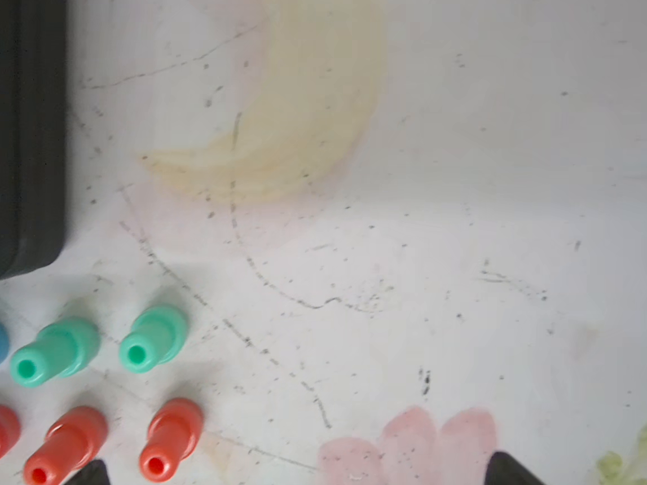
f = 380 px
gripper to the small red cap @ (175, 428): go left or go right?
I'm going with left.
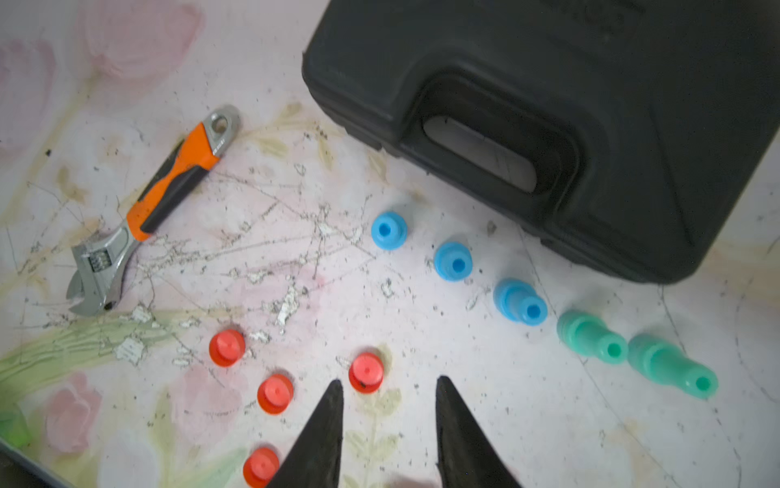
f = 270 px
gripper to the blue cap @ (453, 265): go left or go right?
I'm going with right.
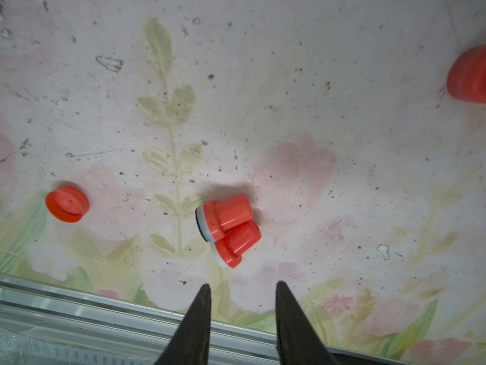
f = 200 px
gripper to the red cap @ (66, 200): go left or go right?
I'm going with left.
